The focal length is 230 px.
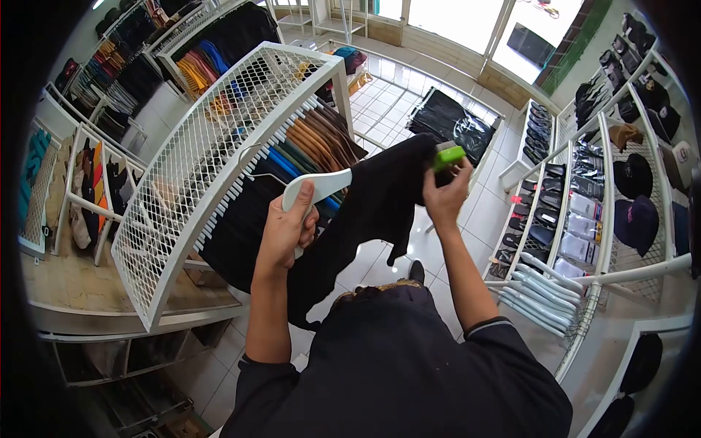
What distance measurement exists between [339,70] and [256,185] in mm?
439

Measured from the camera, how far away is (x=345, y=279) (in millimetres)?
1429

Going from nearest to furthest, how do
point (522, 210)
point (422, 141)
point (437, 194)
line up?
1. point (422, 141)
2. point (437, 194)
3. point (522, 210)

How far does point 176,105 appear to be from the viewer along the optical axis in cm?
198.7

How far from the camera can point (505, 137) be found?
5.528ft

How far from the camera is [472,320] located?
1.156 feet

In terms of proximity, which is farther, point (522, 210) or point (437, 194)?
point (522, 210)

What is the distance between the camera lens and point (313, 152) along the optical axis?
73.4 cm

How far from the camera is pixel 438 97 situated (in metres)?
1.05

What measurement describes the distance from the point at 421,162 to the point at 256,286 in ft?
1.17

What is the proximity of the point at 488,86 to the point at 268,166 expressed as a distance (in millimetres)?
2283

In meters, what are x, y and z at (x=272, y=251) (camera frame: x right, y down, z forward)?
(-0.122, 0.045, 0.282)

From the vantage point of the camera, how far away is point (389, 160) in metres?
0.35

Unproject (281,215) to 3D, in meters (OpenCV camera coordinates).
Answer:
(-0.109, -0.002, 0.286)

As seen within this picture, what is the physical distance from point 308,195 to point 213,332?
1.49 meters

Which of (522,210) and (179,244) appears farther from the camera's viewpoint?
(522,210)

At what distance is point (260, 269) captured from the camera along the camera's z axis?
0.29 m

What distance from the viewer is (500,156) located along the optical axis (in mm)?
1590

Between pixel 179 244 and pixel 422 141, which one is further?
pixel 179 244

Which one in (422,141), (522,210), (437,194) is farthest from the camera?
(522,210)

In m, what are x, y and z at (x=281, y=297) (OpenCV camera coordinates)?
(-0.127, 0.125, 0.319)

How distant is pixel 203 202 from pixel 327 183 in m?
0.34

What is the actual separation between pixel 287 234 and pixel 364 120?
41.91 inches
